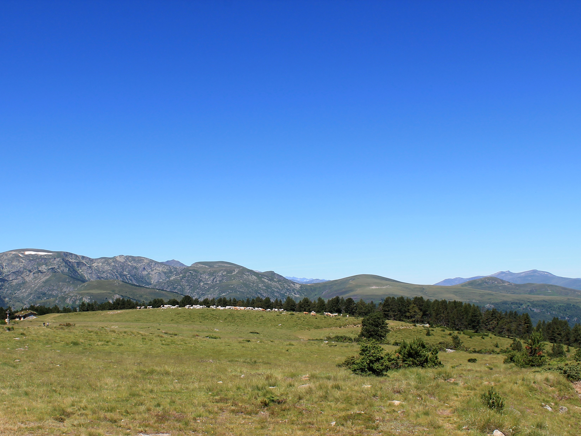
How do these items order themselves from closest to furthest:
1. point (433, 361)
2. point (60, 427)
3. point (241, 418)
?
point (60, 427) → point (241, 418) → point (433, 361)

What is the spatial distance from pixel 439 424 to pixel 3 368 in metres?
25.4

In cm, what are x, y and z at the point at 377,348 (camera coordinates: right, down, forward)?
(600, 910, 2917)

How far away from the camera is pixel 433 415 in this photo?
17.7 metres

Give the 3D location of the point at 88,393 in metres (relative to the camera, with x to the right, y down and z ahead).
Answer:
(-10.04, 8.71, 19.89)

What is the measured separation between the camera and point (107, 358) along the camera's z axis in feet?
106

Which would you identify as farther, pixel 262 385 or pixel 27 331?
pixel 27 331

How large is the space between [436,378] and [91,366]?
2246 centimetres

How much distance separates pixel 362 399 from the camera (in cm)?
1962

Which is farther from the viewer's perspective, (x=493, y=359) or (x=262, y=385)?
(x=493, y=359)

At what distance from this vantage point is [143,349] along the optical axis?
1527 inches

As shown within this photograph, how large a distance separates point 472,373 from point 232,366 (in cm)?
1689

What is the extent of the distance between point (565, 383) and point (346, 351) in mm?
29009

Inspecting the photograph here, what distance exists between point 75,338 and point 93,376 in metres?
20.1

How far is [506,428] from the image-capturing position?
641 inches

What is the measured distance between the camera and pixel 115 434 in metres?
14.0

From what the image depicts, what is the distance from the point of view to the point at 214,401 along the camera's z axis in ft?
64.1

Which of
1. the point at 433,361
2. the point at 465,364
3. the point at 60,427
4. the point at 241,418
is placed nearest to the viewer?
the point at 60,427

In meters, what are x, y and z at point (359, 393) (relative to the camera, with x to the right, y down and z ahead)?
(3.34, 8.62, 20.59)

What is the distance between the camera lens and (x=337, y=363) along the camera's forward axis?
34.9 m

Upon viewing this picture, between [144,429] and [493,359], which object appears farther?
[493,359]

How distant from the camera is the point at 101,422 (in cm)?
1541

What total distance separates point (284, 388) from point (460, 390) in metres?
8.80
